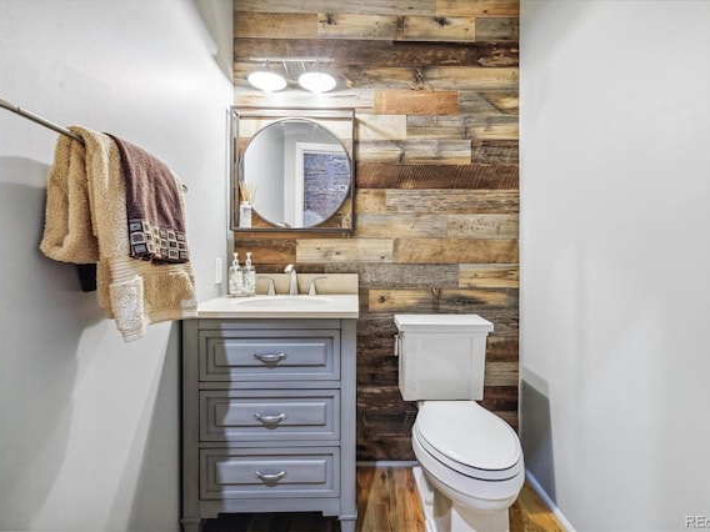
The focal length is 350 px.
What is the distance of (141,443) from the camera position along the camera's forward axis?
116 cm

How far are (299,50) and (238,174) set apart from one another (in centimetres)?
76

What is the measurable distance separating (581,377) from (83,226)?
5.39 ft

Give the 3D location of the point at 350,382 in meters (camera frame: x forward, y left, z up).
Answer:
(1.36, 0.02, -0.45)

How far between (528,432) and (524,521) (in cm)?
43

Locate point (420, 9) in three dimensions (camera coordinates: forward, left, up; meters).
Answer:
(1.93, -0.36, 1.41)

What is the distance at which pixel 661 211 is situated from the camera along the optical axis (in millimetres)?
974

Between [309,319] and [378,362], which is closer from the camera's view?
[309,319]

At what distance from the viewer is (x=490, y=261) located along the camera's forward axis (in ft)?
6.39

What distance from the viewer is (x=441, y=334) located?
1.61m

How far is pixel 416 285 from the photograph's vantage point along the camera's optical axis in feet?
6.42

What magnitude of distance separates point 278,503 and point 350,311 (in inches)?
31.3

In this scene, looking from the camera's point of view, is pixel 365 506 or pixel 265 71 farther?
pixel 265 71

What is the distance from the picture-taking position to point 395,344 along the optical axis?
187 centimetres

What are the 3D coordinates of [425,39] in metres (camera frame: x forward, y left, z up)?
(1.94, -0.39, 1.25)

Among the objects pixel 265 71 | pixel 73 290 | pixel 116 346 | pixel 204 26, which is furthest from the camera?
pixel 265 71

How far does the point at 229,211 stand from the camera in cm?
193

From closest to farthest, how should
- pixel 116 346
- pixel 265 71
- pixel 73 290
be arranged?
pixel 73 290
pixel 116 346
pixel 265 71

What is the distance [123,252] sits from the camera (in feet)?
2.61

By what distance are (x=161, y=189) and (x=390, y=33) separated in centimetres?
162

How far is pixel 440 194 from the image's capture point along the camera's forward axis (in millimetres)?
1946

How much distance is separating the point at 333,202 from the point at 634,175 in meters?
1.32
